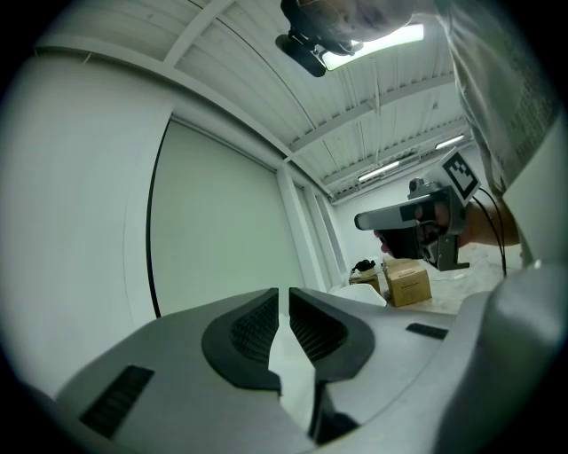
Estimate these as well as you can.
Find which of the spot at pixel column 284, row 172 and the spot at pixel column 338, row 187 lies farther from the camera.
spot at pixel column 338, row 187

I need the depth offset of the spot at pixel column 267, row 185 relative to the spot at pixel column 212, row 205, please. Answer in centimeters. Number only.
80

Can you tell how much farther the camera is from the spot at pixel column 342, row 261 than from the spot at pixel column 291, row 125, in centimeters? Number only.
154

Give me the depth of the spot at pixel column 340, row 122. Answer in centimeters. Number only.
156

